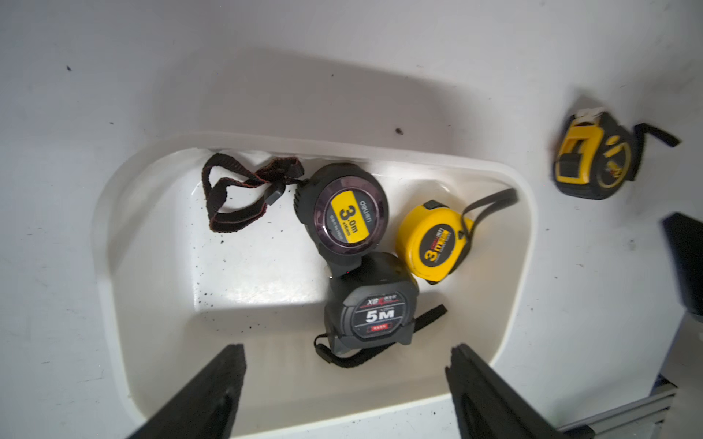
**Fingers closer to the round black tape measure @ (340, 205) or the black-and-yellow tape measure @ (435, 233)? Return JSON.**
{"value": "round black tape measure"}

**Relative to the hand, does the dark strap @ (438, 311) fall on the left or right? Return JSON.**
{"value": "right"}

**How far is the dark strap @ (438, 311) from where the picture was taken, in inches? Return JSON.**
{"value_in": 9.0}

